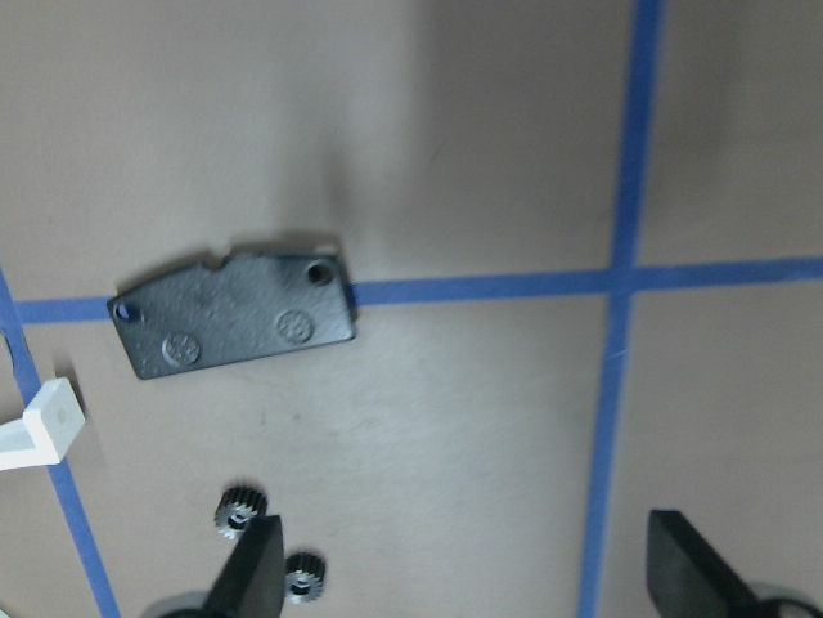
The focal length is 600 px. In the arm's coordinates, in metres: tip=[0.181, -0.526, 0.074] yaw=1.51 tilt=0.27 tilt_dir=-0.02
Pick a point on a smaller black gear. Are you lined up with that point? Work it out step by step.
Smaller black gear: at (244, 502)
Where the gripper would land: (443, 370)
Error right in the image ≈ -0.087 m
Error up in the image ≈ -0.057 m
Image right, in the arm's axes = (cos(yaw), sin(yaw)) = (cos(1.51), sin(1.51)) = (0.061, 0.998)
Image up, in the arm's axes = (-sin(yaw), cos(yaw)) = (-0.998, 0.061)
Move = error right × image right + error up × image up = -0.087 × (0.061, 0.998) + (-0.057) × (-0.998, 0.061) = (0.052, -0.090) m
Target = tip + move = (0.181, -0.526) + (0.052, -0.090) = (0.233, -0.616) m
Distance to move = √(0.052² + (-0.090)²) = 0.104 m
Lined up (within 0.02 m)? 0.104 ≥ 0.02, so no
